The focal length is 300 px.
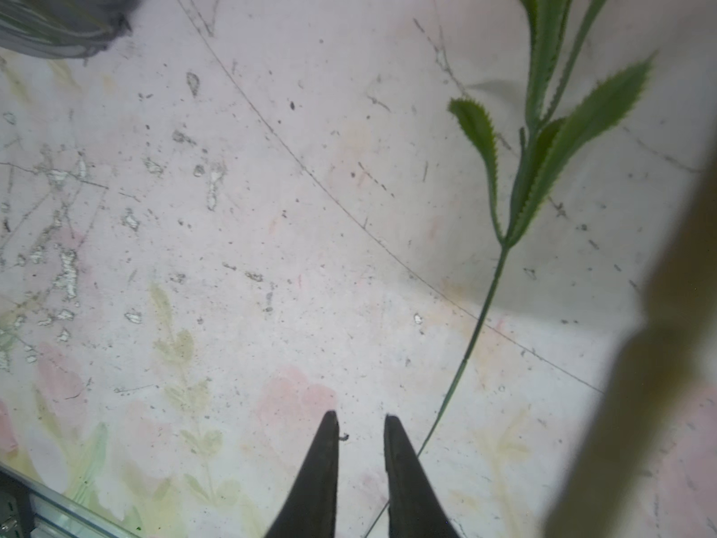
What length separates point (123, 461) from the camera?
247mm

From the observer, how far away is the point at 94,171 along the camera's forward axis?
0.602 ft

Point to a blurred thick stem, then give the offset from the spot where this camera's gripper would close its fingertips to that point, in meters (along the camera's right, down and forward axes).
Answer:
(675,280), offset (0.116, -0.045, 0.015)

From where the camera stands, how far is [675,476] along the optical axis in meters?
0.127

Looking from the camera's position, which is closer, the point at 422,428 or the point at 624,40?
the point at 624,40

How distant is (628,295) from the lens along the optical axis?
116 mm

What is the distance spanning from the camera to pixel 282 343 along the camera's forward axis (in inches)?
6.75

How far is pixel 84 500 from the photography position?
0.921 feet

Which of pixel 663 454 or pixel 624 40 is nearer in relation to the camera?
pixel 624 40

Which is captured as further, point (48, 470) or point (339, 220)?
point (48, 470)

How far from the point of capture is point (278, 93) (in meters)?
0.138

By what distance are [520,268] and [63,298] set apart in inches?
11.90

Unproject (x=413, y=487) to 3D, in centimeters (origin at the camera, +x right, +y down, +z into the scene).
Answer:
(1.1, 4.1, 6.2)

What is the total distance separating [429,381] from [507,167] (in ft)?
0.319

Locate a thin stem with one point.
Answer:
[481,317]

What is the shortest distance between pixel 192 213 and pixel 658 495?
0.255 metres

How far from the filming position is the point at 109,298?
8.12 inches

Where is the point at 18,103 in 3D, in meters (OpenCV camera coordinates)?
(-0.218, -0.099, 0.189)

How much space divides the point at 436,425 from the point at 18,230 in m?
0.314
